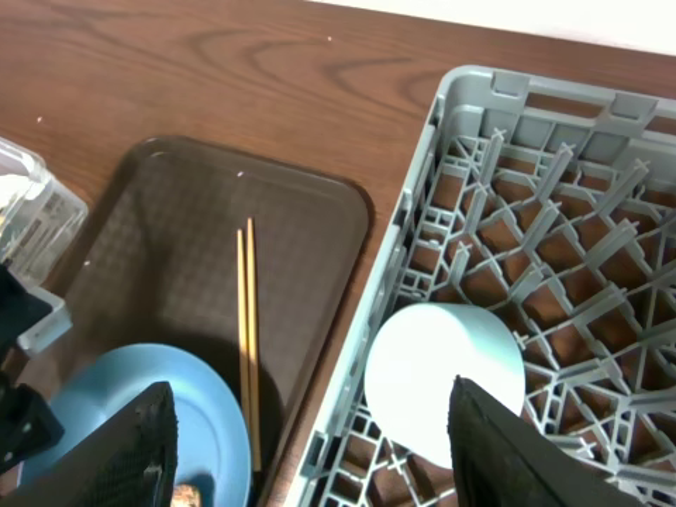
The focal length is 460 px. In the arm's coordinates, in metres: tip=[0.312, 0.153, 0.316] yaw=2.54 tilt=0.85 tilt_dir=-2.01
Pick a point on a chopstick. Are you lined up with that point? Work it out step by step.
Chopstick: pixel (247, 309)
Going straight down, the gripper lands at: (385, 442)
Offset right in the image ~ -0.129 m
Offset up in the image ~ 0.120 m
Image right, in the arm's axes = (cos(yaw), sin(yaw)) = (cos(2.54), sin(2.54)) = (-0.824, 0.566)
Image up, in the arm's axes = (-sin(yaw), cos(yaw)) = (-0.566, -0.824)
Move = offset right * image right + offset up * image up = -0.129 * (-0.824, 0.566) + 0.120 * (-0.566, -0.824) = (0.038, -0.172) m
Goal = tip + move = (0.312, 0.153) + (0.038, -0.172) = (0.350, -0.019) m
Length of the move = sqrt(0.038**2 + (-0.172)**2) = 0.176 m
Lined up (within 0.02 m)? 0.176 >= 0.02, so no
